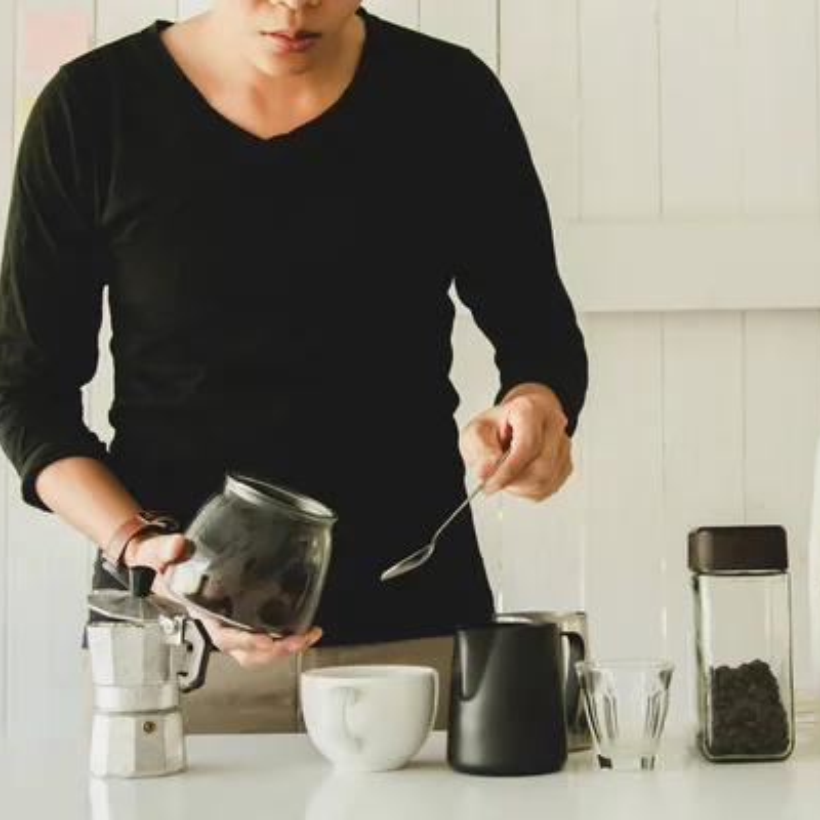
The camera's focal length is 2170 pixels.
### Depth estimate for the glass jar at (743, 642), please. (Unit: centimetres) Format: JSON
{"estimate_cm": 150.4}

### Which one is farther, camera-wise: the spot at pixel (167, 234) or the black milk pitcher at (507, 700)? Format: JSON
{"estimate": "spot at pixel (167, 234)"}

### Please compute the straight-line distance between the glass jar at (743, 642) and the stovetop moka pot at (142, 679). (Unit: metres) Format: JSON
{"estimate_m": 0.411}

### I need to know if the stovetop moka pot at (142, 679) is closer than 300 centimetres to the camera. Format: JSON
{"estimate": true}

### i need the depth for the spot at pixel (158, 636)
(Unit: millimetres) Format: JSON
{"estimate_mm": 1437}

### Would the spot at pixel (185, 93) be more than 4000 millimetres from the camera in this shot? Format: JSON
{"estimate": false}

